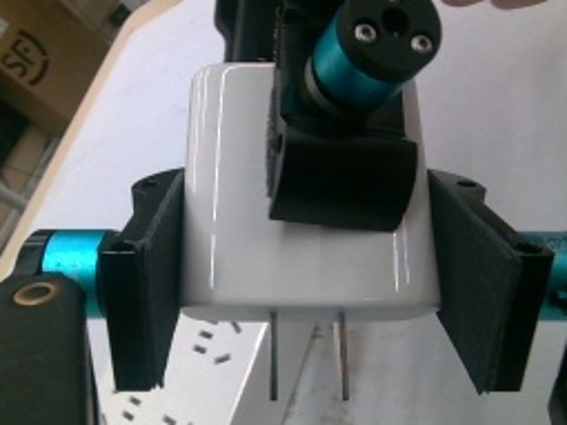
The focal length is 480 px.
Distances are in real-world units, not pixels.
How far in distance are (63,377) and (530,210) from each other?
0.172 meters

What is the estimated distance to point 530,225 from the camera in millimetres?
177

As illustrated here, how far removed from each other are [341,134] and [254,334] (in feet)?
0.388

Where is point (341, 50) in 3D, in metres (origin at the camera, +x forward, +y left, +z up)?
(0.076, -0.009, 0.026)

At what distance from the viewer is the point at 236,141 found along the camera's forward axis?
0.097m

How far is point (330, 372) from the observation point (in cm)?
19.0

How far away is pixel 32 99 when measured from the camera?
2.198 m

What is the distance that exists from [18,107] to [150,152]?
2.264 metres

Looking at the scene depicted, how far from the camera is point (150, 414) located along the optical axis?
0.190 metres

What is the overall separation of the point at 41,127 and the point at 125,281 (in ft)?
8.528

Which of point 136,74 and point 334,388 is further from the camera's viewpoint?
point 136,74

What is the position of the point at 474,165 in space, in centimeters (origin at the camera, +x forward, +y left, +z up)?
(20.5, -8.0, 2.0)

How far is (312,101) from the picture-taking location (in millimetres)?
84

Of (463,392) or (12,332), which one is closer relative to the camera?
(12,332)

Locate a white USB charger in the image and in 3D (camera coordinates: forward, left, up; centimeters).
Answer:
(301,259), at (9.1, -0.3, -0.9)

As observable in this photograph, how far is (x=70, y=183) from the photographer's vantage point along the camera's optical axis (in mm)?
471

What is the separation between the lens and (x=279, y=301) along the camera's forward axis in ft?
0.293

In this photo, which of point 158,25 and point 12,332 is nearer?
point 12,332
